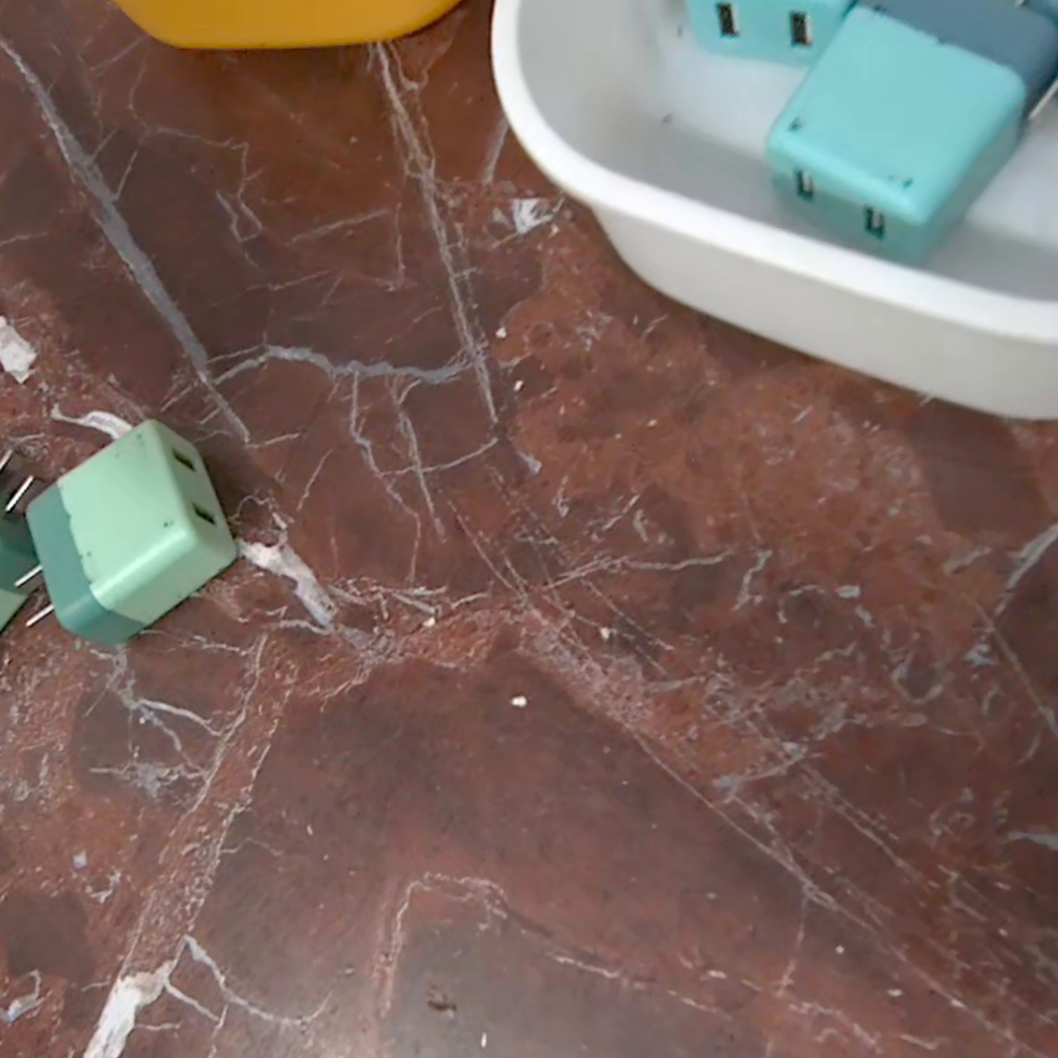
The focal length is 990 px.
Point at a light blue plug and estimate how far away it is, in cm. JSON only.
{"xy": [901, 128], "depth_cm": 20.7}
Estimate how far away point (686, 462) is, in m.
0.24
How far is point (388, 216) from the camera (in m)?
0.29
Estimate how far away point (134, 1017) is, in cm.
25.6
